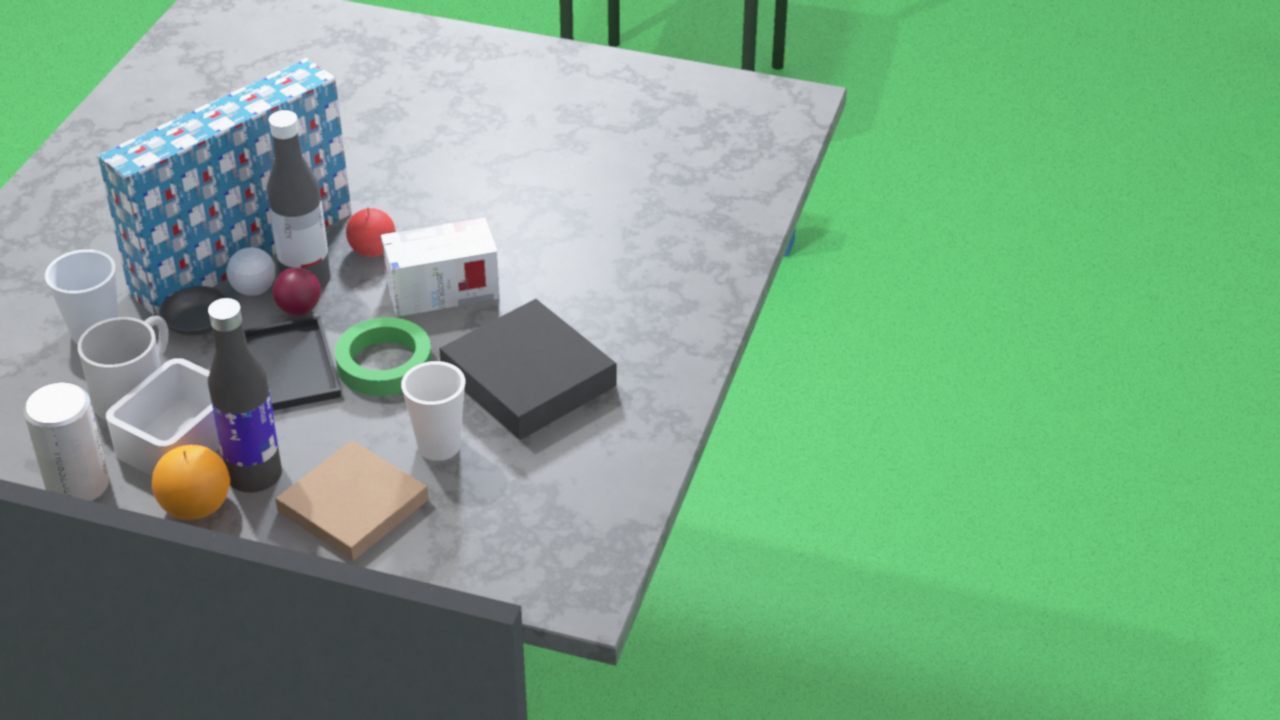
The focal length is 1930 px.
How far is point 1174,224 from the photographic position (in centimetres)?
390.5

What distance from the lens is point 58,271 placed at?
2201mm

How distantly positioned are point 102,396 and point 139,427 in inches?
2.06

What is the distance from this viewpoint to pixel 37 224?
2.39 meters

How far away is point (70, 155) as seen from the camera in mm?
2502

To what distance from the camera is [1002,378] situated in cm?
355.7

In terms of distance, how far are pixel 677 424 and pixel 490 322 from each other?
9.91 inches

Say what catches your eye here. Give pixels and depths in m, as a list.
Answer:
- ball (296, 291): 2.227 m
- can (66, 441): 1.968 m

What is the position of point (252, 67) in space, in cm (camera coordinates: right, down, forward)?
(-53.5, -40.3, 265.8)

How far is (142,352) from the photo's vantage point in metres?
2.16

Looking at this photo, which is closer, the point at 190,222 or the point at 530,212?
the point at 190,222

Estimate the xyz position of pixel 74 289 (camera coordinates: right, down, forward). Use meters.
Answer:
(-0.654, -0.082, 2.228)

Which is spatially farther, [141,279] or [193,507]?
[141,279]

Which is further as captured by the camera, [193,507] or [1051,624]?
[1051,624]

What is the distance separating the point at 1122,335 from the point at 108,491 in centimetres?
218.6

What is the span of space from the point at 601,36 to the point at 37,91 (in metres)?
1.26

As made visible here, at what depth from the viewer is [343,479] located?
2.03 metres

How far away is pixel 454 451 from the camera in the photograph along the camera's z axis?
6.850 feet
